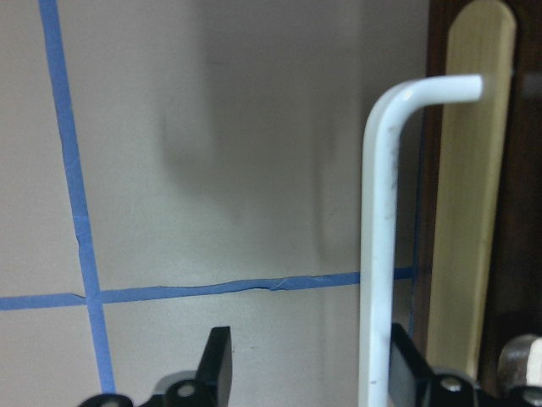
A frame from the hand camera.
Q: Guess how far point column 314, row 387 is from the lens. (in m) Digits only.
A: 0.323
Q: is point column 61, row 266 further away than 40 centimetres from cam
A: No
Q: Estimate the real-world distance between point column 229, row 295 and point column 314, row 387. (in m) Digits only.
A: 0.111
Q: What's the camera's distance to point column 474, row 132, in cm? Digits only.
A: 12.5
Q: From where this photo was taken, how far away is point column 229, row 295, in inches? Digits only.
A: 11.5
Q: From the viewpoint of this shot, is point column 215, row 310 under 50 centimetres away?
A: Yes
